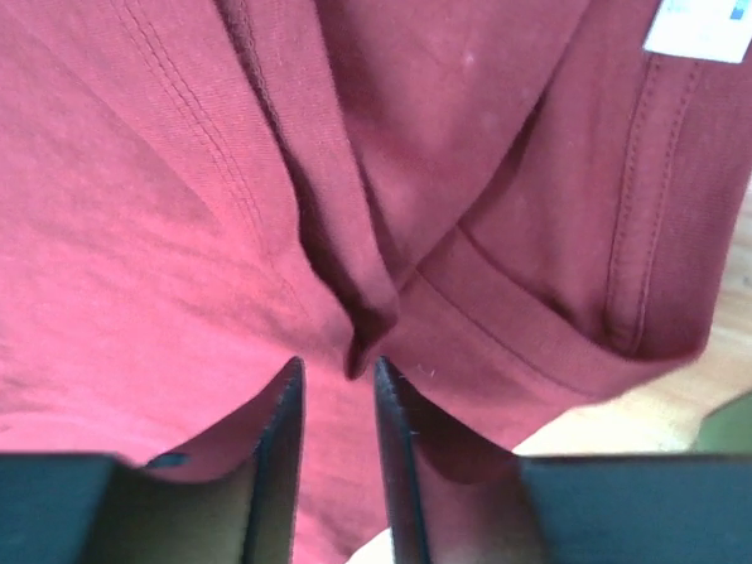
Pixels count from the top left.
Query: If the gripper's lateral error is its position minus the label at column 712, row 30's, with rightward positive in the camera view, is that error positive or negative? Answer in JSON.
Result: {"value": "negative"}
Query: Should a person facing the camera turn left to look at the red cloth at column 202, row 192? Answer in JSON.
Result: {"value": "no"}
